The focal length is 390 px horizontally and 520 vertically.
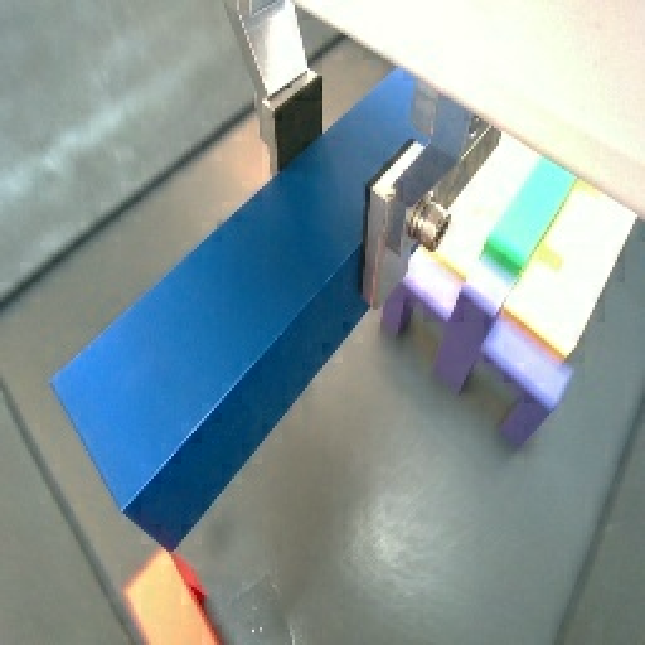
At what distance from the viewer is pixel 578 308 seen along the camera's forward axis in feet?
1.15

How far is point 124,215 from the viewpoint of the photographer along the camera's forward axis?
1.586 feet

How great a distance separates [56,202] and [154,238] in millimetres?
111

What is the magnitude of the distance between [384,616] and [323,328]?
244 millimetres

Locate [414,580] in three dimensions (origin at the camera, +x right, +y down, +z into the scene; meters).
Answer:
(0.078, 0.153, 0.308)

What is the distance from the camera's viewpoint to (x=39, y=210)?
0.44 m

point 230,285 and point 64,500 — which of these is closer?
point 230,285

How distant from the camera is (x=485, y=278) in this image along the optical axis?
0.31m

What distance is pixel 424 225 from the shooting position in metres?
0.11

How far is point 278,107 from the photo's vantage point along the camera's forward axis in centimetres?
12.6

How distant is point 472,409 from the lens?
371 mm

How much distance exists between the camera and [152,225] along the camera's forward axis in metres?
0.47

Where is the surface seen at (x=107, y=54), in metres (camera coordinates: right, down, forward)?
(-0.254, -0.246, 0.475)

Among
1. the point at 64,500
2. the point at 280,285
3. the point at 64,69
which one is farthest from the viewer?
the point at 64,69

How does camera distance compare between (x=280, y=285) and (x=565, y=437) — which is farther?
(x=565, y=437)

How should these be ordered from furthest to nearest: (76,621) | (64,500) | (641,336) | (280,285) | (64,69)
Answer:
(64,69) → (641,336) → (64,500) → (76,621) → (280,285)

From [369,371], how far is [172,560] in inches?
8.43

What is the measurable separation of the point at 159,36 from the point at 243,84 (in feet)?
0.38

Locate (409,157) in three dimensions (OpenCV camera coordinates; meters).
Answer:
(0.027, -0.035, 0.112)

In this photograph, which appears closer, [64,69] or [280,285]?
[280,285]

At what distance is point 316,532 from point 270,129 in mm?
264

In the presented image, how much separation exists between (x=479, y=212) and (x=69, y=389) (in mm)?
399

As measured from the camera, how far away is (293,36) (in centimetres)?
12.7
